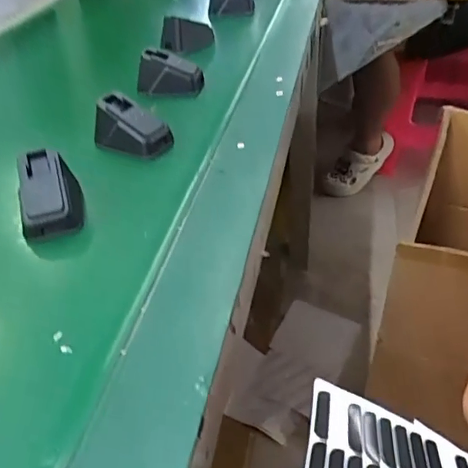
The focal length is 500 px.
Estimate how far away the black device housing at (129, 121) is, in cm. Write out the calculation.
Opposite edges: (94, 136), (173, 136)
Real size ≈ 7.1 cm
Size in the image = 173 - 94 = 79 px
Distance = focal length × real size / size in the image = 500 × 7.1 / 79 = 44.9 cm
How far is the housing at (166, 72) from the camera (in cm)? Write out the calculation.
Opposite edges: (138, 72), (203, 72)
Real size ≈ 7.0 cm
Size in the image = 203 - 138 = 65 px
Distance = focal length × real size / size in the image = 500 × 7.0 / 65 = 53.8 cm
